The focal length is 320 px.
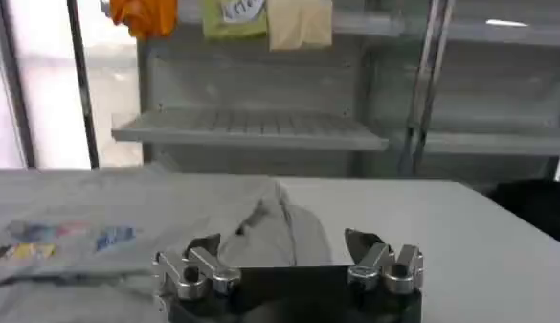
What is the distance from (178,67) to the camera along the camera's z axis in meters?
1.31

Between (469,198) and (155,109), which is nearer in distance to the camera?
(469,198)

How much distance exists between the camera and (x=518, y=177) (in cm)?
151.5

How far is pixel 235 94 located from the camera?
1.36 m

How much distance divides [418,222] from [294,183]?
7.42 inches

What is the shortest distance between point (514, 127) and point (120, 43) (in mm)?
1855

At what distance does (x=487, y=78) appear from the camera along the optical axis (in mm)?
1406

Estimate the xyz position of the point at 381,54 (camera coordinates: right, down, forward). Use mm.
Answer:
(387, -408, 1224)

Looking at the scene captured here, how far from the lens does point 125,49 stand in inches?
58.06

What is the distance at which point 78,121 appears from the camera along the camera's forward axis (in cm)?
158.4

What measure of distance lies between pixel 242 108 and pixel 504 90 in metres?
1.18

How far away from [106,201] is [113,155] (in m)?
1.35

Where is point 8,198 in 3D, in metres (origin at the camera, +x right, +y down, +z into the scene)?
(-0.343, 0.047, 0.391)

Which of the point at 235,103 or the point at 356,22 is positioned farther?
the point at 235,103

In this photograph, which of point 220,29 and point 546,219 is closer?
point 220,29

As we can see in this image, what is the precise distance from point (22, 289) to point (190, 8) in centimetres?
89.3

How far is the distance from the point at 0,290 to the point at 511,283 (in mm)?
446

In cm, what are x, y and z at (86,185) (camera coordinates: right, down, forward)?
(-27.4, 3.4, 44.2)

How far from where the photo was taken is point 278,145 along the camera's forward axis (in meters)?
1.04

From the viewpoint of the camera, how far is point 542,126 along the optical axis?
1473 millimetres

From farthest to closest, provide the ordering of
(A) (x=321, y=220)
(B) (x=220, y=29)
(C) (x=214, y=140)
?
1. (C) (x=214, y=140)
2. (B) (x=220, y=29)
3. (A) (x=321, y=220)

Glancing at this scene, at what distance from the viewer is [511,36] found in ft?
3.43

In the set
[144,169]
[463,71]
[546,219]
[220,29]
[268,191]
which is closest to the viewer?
[268,191]
